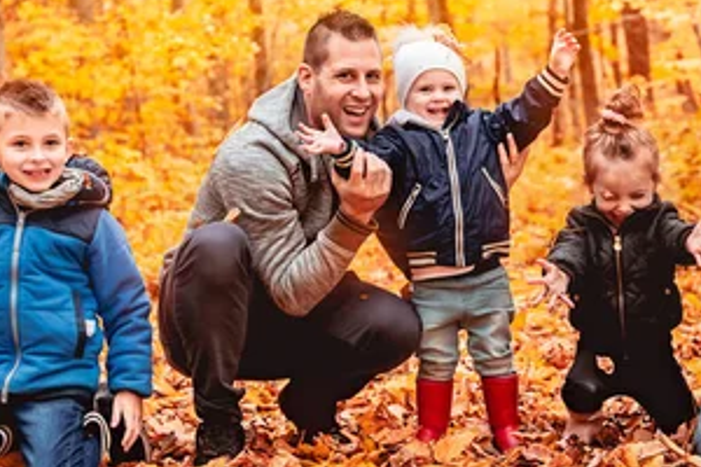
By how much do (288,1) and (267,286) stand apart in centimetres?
1911

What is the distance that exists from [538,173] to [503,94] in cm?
1188

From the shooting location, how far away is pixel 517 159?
424cm

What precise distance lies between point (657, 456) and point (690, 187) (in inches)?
242

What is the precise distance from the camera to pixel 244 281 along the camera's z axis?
4.07m

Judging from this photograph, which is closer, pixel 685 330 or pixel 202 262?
pixel 202 262

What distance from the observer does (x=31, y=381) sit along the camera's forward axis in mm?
3942

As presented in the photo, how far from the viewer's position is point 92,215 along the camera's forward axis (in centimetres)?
407

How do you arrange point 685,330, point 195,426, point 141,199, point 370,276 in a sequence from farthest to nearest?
point 141,199 > point 370,276 > point 685,330 > point 195,426

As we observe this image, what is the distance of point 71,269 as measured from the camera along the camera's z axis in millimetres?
4028

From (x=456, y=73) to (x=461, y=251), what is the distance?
2.12 ft

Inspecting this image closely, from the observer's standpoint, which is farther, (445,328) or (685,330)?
(685,330)

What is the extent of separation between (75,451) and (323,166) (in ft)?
4.28

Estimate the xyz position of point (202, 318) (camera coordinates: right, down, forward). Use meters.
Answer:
(-0.52, 0.30, 4.06)

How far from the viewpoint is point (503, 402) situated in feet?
13.8

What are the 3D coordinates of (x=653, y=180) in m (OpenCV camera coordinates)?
(1.10, -0.19, 4.13)

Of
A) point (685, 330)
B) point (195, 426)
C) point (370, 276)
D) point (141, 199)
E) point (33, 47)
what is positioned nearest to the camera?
point (195, 426)

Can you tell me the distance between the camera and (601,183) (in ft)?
13.6

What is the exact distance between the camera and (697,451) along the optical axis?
12.8 ft

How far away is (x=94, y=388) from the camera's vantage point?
4068mm

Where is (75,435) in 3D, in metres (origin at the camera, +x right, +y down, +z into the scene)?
(-0.91, 0.67, 3.90)

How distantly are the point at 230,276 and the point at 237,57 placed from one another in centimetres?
1832
